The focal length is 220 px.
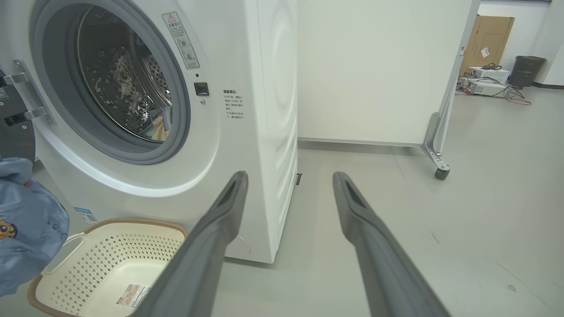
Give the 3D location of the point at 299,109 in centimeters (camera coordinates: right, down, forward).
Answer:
(9.2, -23.1, 100.5)

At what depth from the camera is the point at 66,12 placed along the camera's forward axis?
0.340m

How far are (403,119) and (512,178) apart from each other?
0.524 metres

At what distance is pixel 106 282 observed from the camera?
54.7 centimetres

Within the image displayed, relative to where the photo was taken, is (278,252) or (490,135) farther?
(490,135)

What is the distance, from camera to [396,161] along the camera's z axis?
1.021 metres

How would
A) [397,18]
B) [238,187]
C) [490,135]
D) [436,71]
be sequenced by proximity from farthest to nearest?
[490,135] → [436,71] → [397,18] → [238,187]

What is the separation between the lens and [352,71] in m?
0.889

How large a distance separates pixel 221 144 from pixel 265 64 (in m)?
0.155

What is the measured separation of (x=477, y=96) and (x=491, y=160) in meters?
1.437

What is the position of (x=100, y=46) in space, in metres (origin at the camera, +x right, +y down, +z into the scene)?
(-0.391, -0.247, 0.453)

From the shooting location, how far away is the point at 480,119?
1474 millimetres

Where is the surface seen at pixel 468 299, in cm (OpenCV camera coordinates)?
(45.0, 33.5, 49.1)

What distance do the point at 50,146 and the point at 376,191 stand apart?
3.249 feet

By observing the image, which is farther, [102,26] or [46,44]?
[102,26]

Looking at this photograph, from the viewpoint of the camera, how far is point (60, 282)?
446 millimetres

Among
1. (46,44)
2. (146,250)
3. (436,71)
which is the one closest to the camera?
(46,44)

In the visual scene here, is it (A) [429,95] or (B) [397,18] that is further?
(A) [429,95]

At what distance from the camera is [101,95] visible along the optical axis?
0.496 m

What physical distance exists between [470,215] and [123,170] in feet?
3.460

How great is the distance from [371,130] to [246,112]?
2.728 ft

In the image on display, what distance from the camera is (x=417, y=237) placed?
2.133 ft

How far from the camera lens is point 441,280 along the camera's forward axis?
537 millimetres
